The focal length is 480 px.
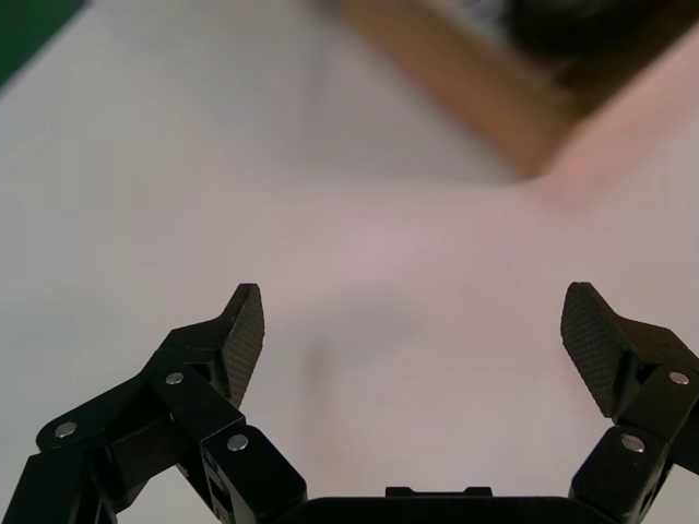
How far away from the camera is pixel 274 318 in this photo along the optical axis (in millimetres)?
209

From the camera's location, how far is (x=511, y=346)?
0.19 m

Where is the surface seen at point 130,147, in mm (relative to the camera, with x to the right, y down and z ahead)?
(-106, -56, 241)

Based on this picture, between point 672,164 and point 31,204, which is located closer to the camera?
point 672,164

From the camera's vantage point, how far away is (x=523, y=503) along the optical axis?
0.226ft

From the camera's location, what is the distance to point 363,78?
221mm

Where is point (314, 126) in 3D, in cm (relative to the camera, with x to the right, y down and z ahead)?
(-1.6, -6.3, 22.2)

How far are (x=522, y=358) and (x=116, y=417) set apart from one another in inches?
5.67

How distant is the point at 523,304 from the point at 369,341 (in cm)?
6.5

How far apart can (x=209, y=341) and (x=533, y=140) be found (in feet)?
0.43

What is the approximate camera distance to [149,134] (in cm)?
24.0

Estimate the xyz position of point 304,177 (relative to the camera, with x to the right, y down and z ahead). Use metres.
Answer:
(-0.020, -0.038, 0.218)

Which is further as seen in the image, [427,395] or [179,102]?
[179,102]

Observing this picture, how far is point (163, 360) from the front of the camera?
0.387 ft

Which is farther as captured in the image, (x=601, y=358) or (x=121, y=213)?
(x=121, y=213)

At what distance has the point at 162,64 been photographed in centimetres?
24.6

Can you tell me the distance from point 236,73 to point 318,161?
6.4cm

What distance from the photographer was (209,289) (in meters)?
0.22

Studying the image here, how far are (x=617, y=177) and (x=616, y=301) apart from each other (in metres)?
0.05

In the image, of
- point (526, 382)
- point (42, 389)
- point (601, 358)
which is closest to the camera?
point (601, 358)

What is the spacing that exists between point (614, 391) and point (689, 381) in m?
0.02

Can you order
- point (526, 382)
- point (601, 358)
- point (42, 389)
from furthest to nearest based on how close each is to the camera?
point (42, 389) → point (526, 382) → point (601, 358)

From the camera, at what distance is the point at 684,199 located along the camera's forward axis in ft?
0.60
